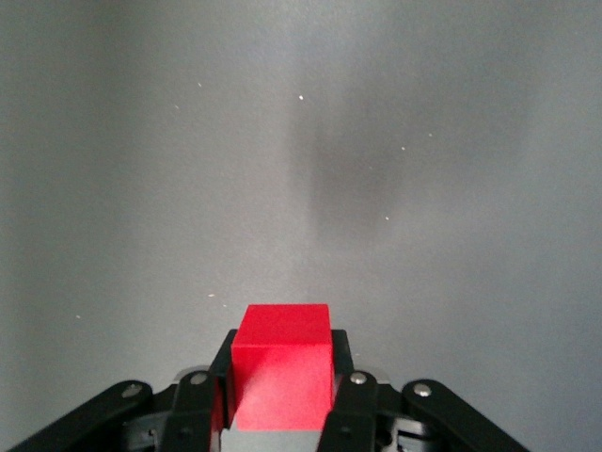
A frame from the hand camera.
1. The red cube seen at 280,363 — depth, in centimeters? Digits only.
12.6
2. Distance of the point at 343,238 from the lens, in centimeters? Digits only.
24.0
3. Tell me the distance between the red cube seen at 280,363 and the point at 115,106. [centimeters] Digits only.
19.9
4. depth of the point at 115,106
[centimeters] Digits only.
23.2
